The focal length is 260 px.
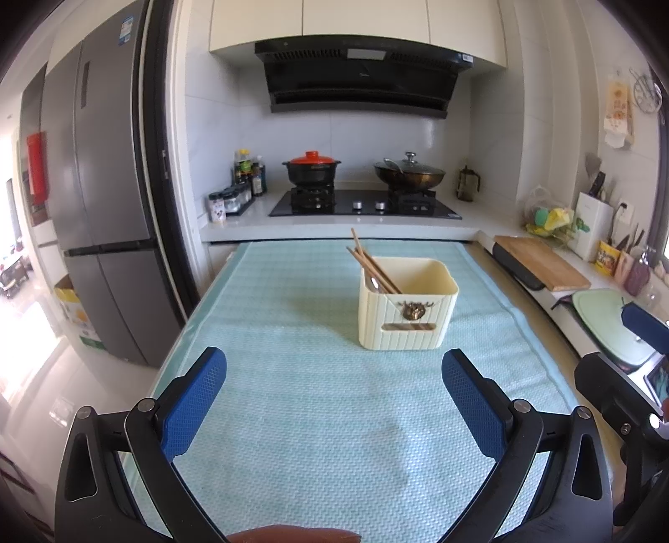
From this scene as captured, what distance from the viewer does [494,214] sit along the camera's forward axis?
1008 millimetres

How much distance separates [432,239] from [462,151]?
2.480 feet

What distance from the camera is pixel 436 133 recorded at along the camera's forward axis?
3.772 ft

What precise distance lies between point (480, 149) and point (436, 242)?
0.704 metres

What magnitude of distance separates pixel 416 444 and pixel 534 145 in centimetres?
113.0

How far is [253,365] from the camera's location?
41.4cm

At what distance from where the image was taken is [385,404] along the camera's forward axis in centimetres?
34.5

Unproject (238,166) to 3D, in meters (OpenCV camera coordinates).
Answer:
(-0.448, -0.526, 1.100)

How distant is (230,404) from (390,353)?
0.936ft

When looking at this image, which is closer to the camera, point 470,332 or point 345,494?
point 345,494

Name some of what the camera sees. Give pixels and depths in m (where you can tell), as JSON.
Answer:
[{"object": "red lid", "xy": [311, 159], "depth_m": 0.969}, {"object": "metal spoon", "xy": [373, 285]}, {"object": "lidded wok", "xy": [409, 174], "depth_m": 0.904}, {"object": "teal table mat", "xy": [292, 417], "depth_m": 0.330}, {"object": "wooden cutting board", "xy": [541, 267], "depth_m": 0.538}]

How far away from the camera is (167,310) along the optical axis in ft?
3.092

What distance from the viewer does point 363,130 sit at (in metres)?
1.165

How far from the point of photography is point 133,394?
3.344 feet

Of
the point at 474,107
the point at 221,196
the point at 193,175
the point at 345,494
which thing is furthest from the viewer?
the point at 474,107

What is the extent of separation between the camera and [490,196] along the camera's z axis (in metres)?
1.037

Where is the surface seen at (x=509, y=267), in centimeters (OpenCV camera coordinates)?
(53.1, -2.6, 64.6)

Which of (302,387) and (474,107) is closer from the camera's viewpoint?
(302,387)
